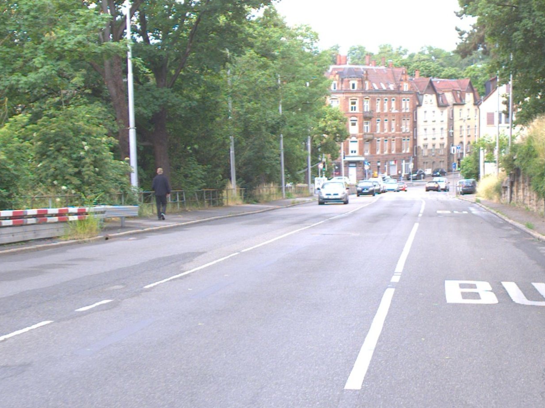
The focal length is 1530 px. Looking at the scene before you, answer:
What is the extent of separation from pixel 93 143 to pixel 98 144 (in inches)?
6.2

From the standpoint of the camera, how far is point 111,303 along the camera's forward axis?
17808 millimetres

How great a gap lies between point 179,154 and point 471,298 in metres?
47.4

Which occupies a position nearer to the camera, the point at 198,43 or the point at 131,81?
the point at 131,81

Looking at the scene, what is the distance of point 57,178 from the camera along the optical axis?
154 ft

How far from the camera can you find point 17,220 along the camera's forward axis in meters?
32.1

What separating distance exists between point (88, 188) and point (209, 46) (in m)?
18.6

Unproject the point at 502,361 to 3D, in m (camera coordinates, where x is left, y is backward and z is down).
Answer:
(-1.89, -12.62, 1.29)

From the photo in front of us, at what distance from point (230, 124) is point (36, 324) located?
60.4 meters

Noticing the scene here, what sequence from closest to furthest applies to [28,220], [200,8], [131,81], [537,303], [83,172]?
[537,303]
[28,220]
[83,172]
[131,81]
[200,8]

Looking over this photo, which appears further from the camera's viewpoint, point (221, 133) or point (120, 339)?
point (221, 133)

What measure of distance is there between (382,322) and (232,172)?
62.9 meters

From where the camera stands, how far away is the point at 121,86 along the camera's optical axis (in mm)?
58294

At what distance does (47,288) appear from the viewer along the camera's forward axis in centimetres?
2018

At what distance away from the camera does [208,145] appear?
73.6m

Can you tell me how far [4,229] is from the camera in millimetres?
31038

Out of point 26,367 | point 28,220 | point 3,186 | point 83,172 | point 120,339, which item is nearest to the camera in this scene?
point 26,367

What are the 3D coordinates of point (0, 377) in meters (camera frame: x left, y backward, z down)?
(1.97, -11.04, 1.25)

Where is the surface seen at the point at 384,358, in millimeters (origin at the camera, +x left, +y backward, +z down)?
(-932, -12780, 1283)

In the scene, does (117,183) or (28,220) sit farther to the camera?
(117,183)

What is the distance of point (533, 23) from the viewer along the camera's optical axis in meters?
70.8

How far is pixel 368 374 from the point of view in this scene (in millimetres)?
11572

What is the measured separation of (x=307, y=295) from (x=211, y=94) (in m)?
48.9
